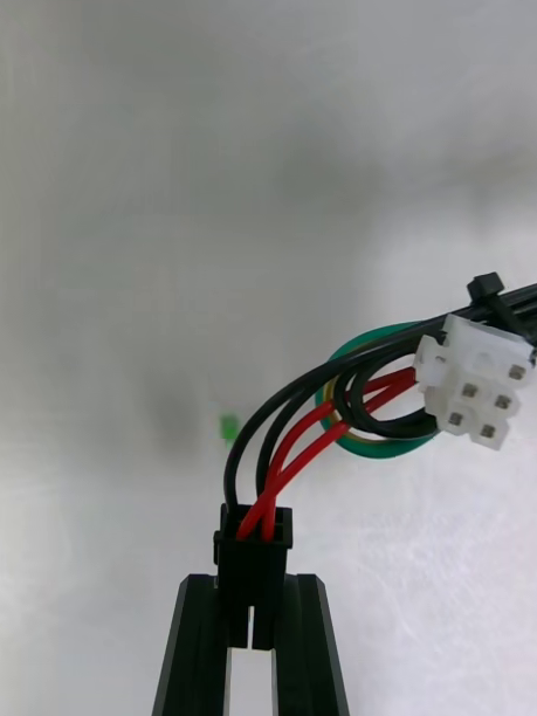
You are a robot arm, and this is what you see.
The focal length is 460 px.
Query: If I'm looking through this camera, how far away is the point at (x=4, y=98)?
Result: The point at (x=4, y=98) sits 11.0 centimeters from the camera.
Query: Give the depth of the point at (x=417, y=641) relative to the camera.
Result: The estimated depth of the point at (x=417, y=641) from the camera is 15.0 centimeters.
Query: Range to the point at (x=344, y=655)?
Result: By my estimate, the point at (x=344, y=655) is 15.0 centimeters from the camera.
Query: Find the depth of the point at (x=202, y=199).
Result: The point at (x=202, y=199) has a depth from the camera of 11.7 centimeters.
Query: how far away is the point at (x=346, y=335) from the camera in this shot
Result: Relative to the camera, the point at (x=346, y=335) sits at a depth of 12.6 centimeters.
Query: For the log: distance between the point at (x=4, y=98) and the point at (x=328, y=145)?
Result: The point at (x=4, y=98) and the point at (x=328, y=145) are 8.0 centimeters apart.
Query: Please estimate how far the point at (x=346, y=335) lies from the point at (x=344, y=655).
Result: The distance from the point at (x=346, y=335) to the point at (x=344, y=655) is 10.8 centimeters.
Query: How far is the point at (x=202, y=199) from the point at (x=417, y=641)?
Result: In the real scene, the point at (x=202, y=199) and the point at (x=417, y=641) are separated by 15.3 centimeters, point to point.
